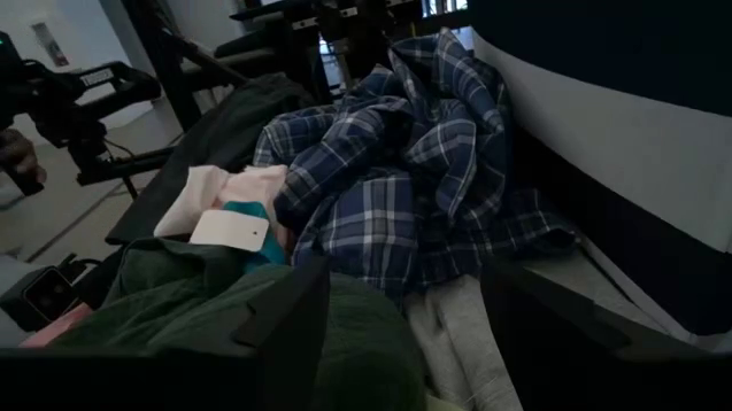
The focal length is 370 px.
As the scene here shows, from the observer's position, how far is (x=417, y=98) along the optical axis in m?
0.324

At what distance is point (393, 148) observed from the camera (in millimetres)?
308

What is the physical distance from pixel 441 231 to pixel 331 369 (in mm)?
167

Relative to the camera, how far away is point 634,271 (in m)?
0.236

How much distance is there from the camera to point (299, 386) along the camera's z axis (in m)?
0.078

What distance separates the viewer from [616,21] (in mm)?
173

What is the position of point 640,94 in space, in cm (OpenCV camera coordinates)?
(13.1, -5.3, 17.5)

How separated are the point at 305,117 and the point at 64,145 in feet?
1.966

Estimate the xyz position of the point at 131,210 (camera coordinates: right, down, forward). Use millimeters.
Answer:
(-346, 8, 550)

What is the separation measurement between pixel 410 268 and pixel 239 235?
0.407 feet

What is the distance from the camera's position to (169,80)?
0.680 metres

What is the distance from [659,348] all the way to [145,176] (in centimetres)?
93.2

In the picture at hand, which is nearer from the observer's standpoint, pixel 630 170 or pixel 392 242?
pixel 630 170

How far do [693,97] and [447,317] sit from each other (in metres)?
0.172

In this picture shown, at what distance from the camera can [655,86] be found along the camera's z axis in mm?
165

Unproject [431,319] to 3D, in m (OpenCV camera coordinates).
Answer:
(0.046, 0.080, 0.258)

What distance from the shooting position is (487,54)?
0.333 m

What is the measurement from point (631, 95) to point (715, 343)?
14.9 centimetres

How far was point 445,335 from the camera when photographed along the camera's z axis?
0.777ft

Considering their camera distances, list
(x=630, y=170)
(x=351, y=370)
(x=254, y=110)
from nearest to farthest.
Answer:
1. (x=351, y=370)
2. (x=630, y=170)
3. (x=254, y=110)

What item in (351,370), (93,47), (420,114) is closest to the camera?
(351,370)

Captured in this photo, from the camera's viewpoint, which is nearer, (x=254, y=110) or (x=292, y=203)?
(x=292, y=203)

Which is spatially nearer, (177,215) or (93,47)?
(177,215)
